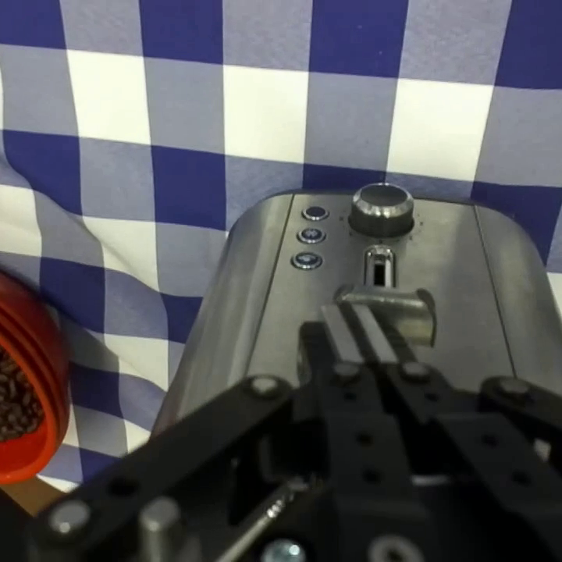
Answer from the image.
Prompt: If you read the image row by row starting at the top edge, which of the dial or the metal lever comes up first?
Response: the dial

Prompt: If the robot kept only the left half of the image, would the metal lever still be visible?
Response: no

